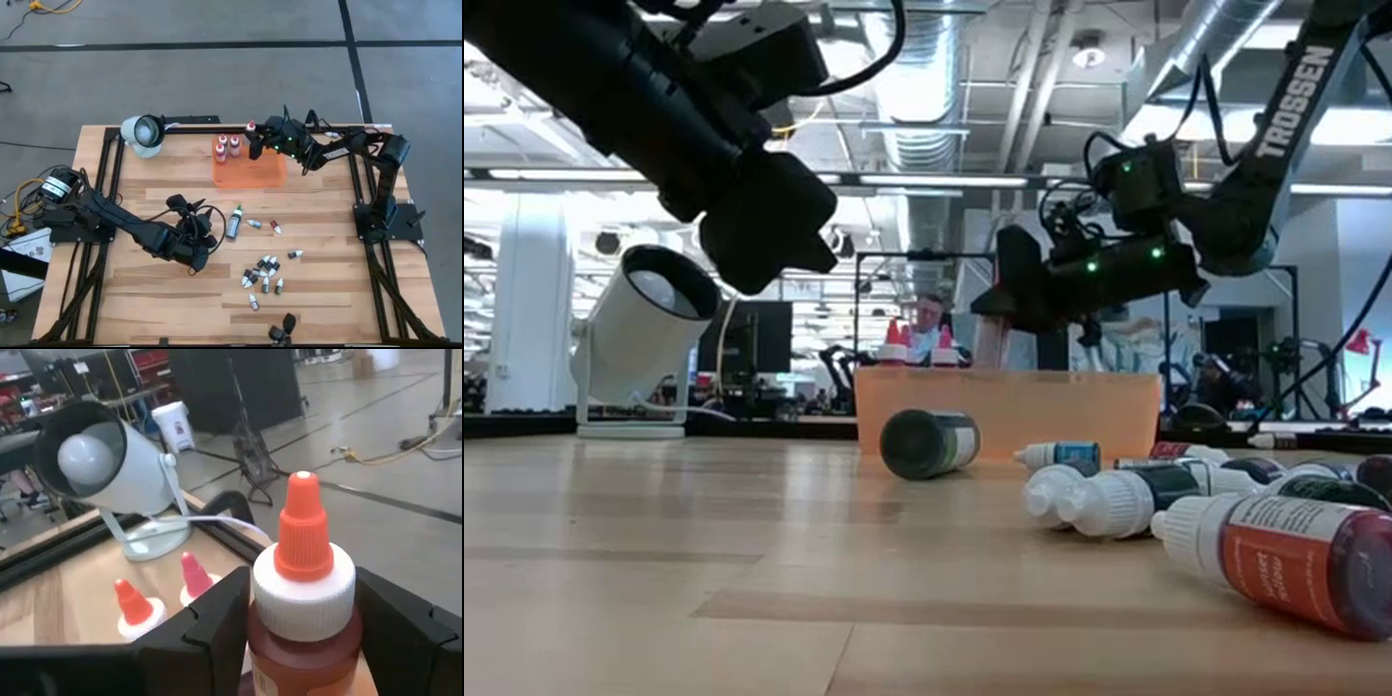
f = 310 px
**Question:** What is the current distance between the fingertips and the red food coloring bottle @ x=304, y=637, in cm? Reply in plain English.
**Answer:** The distance from the fingertips to the red food coloring bottle @ x=304, y=637 is 2.8 cm.

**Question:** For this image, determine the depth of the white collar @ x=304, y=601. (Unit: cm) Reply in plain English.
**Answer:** The white collar @ x=304, y=601 sits 7.8 cm from the camera.

